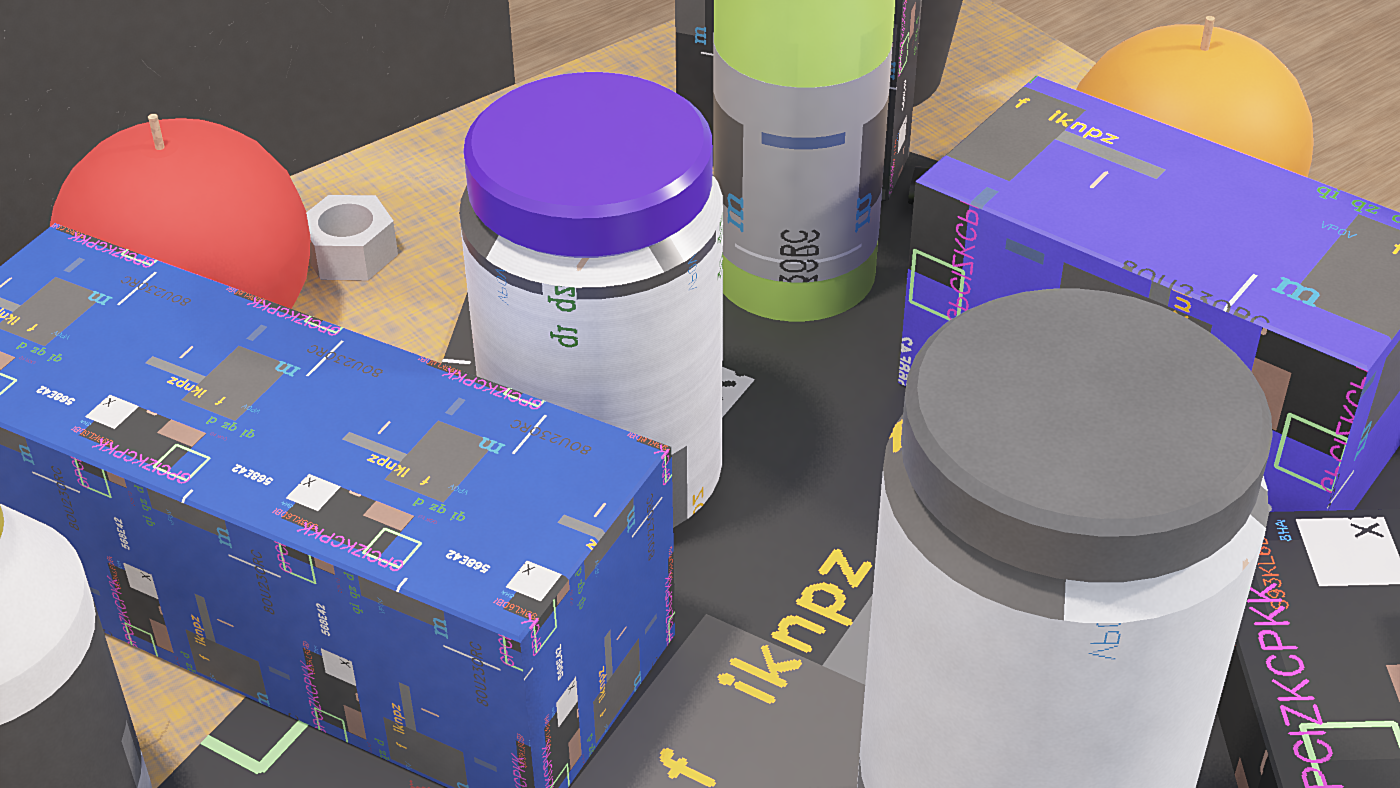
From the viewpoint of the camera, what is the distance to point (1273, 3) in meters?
1.910

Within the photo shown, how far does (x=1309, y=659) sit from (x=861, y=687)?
0.106 m

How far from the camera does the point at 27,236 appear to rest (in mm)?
954

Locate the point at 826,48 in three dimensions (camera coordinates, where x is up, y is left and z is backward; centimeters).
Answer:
(9.2, -3.4, -52.5)

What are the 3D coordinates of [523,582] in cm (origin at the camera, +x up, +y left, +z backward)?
(-4.0, 3.8, -42.1)

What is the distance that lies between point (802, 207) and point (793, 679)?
0.144 metres

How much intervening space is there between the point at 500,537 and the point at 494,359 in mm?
67

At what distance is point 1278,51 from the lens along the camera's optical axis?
72.70 inches

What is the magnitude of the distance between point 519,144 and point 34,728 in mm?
169

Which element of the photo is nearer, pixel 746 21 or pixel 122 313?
pixel 122 313

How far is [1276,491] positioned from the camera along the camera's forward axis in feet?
1.642

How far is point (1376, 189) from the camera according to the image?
1685mm

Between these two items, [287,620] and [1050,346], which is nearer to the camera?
[1050,346]

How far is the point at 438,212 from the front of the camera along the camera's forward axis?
63.0 cm

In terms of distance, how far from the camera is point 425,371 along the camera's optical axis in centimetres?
47.1

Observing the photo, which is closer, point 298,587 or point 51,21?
point 298,587

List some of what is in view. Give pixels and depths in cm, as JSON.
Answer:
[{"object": "nut", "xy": [350, 237], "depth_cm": 59.8}]

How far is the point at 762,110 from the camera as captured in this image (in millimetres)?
541
